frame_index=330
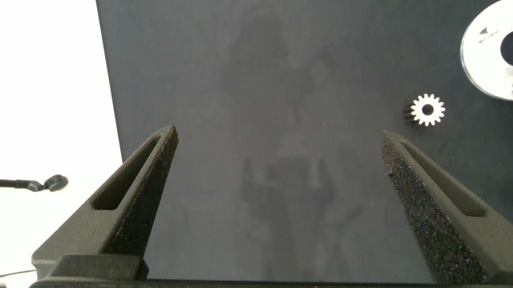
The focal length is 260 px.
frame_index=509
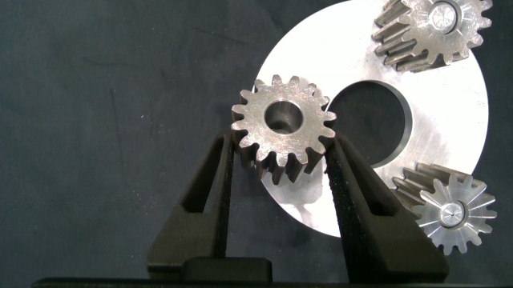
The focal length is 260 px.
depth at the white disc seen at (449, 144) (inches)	6
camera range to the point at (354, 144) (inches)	6
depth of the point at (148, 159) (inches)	6
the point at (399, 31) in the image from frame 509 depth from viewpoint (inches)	5
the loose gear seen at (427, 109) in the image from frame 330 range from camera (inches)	14
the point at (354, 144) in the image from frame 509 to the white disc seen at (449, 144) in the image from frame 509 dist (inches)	2
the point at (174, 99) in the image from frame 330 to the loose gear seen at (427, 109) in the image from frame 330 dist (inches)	15
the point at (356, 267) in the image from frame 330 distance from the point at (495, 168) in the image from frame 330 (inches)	9
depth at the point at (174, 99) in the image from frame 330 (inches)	16
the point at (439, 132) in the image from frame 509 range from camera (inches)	6
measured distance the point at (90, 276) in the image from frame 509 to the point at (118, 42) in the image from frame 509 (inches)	6
